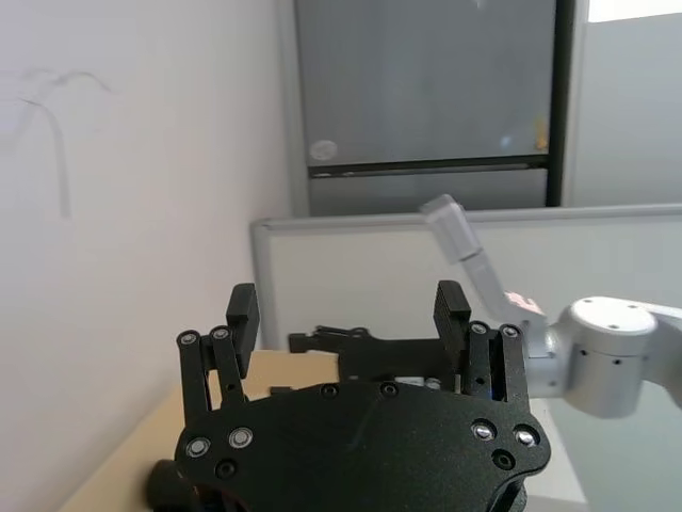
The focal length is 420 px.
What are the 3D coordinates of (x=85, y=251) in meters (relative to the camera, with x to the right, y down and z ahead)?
(-0.269, -0.010, 0.438)

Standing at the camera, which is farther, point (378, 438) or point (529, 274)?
point (529, 274)

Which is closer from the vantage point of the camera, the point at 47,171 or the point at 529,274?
the point at 47,171

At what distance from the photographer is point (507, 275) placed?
0.812 meters

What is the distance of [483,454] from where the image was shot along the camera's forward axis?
97 mm

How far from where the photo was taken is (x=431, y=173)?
1.058 m

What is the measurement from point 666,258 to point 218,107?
85.0 centimetres

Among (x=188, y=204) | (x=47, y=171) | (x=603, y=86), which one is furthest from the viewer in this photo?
(x=603, y=86)

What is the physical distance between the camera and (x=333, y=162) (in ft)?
3.561

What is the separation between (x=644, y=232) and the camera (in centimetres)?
76.1

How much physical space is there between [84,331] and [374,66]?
2.851ft

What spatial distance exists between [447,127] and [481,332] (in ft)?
3.170

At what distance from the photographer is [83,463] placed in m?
0.435

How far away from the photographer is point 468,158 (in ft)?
3.406

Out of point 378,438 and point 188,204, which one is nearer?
point 378,438

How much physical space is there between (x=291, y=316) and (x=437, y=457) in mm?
803

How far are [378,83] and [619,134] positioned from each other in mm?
560

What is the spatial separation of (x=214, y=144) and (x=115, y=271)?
0.305 m

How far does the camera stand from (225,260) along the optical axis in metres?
0.737

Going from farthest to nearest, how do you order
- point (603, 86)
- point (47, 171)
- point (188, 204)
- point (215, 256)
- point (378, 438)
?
point (603, 86)
point (215, 256)
point (188, 204)
point (47, 171)
point (378, 438)

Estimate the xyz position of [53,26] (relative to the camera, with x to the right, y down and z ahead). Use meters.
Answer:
(-0.278, -0.227, 0.403)

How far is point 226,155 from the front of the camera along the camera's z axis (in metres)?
0.742

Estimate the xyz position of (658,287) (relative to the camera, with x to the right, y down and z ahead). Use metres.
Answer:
(0.594, 0.050, 0.781)
